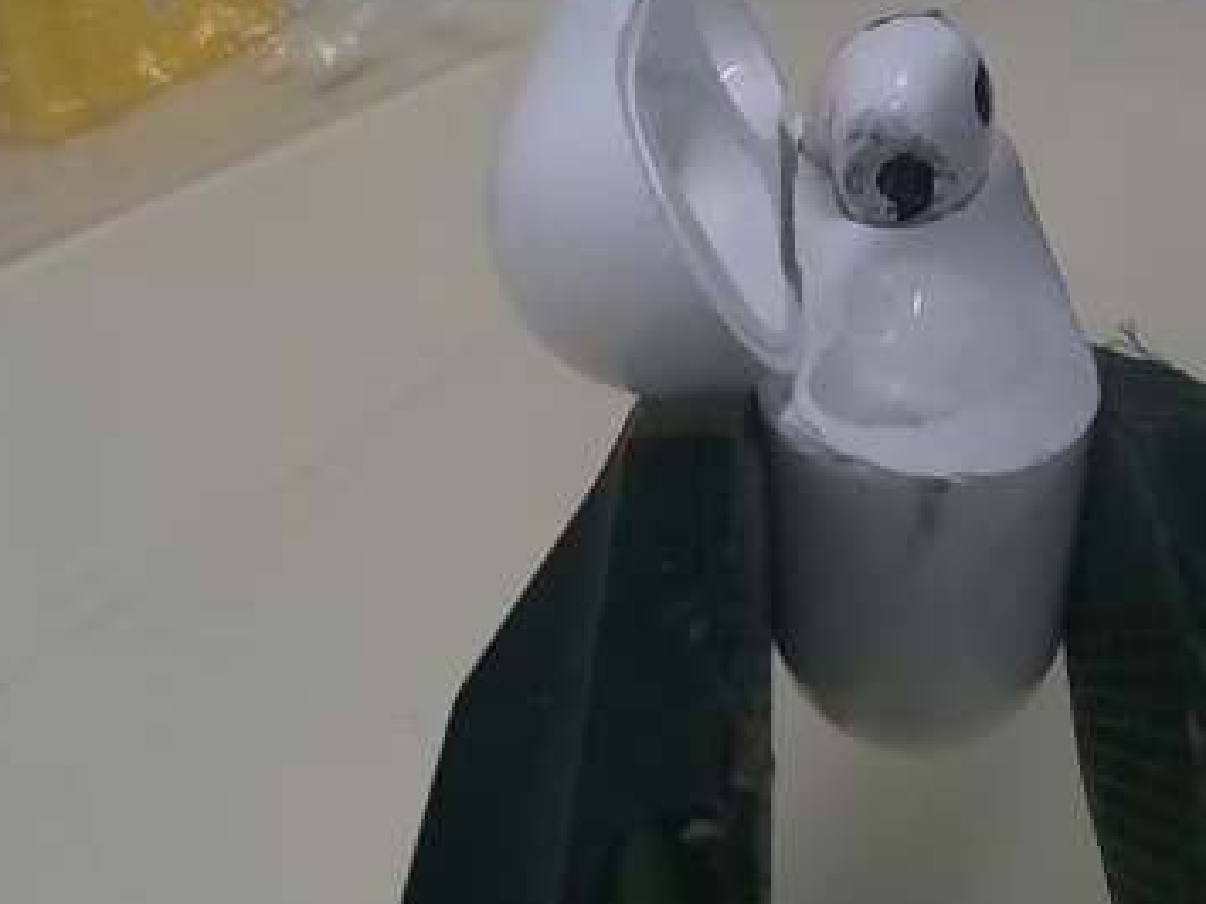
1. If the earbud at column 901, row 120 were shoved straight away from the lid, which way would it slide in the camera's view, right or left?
right
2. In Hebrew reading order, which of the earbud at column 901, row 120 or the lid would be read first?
the earbud
